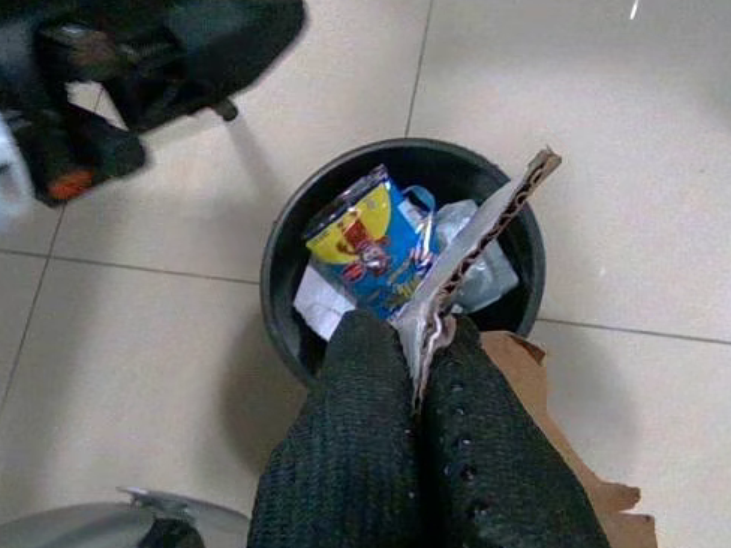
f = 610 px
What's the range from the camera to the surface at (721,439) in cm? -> The scene depth at the surface at (721,439) is 63.8 cm.
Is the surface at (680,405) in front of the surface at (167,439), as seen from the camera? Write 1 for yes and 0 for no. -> 1
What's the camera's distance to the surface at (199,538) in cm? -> From the lens, the surface at (199,538) is about 44.1 cm away.
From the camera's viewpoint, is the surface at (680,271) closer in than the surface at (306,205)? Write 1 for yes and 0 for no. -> 0
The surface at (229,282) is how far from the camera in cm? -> From the viewpoint of this photo, the surface at (229,282) is 84.3 cm away.
